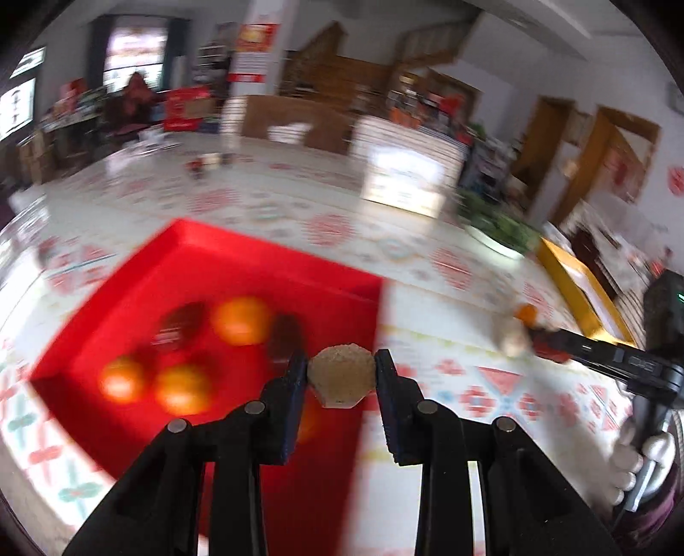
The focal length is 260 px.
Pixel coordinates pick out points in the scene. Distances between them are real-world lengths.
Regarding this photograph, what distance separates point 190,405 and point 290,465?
0.235 ft

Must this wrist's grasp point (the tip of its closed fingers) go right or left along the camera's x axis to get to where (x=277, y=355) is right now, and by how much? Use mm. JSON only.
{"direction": "left", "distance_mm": 42}

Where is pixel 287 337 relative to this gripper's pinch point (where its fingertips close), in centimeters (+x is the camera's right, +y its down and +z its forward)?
(-3.7, -0.1, 4.8)

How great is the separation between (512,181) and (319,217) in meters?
3.97

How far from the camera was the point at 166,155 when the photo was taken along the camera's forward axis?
47.2 cm

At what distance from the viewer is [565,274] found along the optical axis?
412 millimetres

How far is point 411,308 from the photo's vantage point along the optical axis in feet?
0.90

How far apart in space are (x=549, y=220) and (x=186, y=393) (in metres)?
3.29

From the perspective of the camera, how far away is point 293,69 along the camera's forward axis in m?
2.54

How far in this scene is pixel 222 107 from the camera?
2037 mm

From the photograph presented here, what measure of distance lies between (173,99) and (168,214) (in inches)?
104.36

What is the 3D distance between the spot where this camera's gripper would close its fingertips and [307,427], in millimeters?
51

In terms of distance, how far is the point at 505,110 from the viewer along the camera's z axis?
10.543ft

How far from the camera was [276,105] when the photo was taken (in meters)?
0.76

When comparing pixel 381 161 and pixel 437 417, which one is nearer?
pixel 437 417

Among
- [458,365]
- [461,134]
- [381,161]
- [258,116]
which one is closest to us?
[458,365]

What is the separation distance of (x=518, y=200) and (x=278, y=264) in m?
3.76

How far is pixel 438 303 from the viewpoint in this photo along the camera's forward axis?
0.29m

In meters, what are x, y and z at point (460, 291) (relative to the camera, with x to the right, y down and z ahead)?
(0.156, 0.003, 0.320)

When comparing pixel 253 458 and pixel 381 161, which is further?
pixel 381 161

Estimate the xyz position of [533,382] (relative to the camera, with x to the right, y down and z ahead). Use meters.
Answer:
(0.222, 0.108, 0.229)

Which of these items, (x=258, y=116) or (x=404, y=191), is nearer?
(x=404, y=191)

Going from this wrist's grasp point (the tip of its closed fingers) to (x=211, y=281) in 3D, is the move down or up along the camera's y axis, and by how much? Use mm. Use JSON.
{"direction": "up", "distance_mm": 41}

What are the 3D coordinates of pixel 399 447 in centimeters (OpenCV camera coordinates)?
(1.7, 4.7, 6.6)

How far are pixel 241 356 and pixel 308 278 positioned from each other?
104mm

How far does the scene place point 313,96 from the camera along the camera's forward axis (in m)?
3.00

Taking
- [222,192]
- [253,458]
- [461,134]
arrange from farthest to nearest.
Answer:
[461,134] → [222,192] → [253,458]
